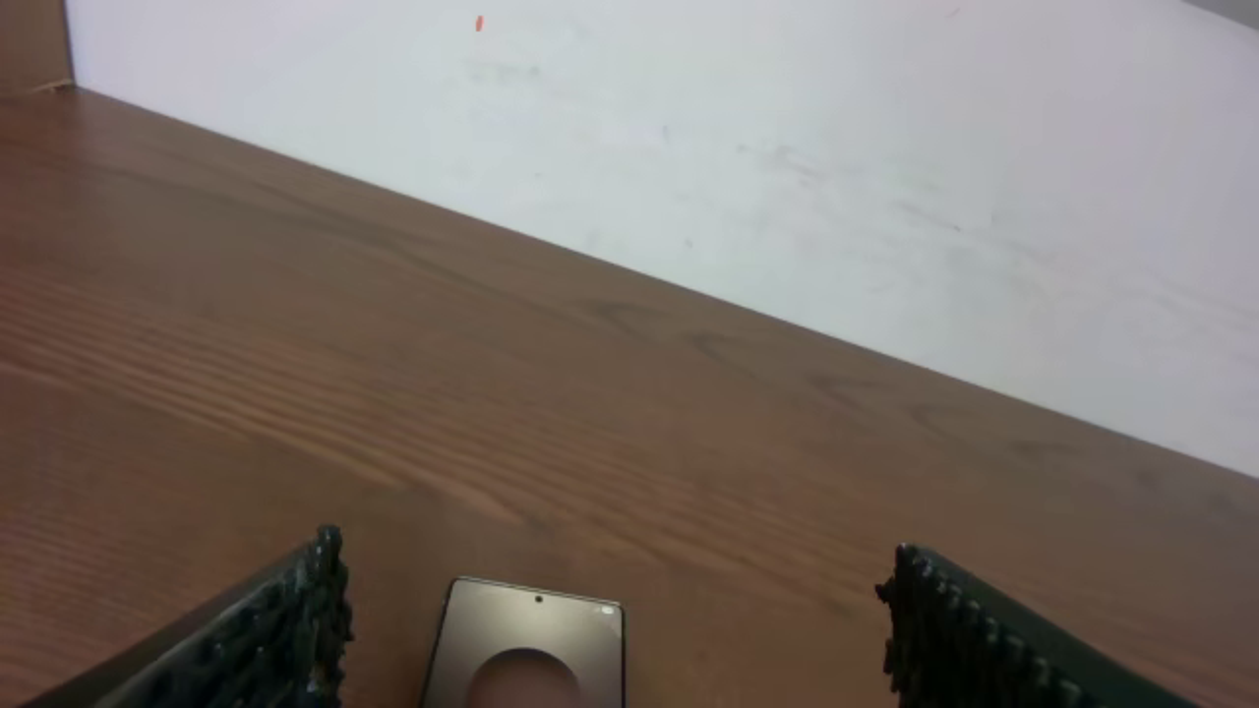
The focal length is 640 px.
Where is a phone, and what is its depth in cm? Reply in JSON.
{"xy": [532, 642], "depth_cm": 25.5}
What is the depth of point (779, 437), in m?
0.453
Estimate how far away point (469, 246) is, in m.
0.547
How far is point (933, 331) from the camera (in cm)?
63.1
